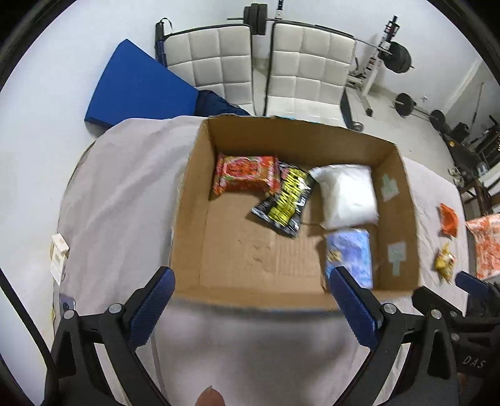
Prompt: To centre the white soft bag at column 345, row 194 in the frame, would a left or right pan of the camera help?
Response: right

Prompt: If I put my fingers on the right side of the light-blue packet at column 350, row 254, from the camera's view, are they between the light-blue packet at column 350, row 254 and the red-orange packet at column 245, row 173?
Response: no

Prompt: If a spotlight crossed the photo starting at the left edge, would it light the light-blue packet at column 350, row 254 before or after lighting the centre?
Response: after

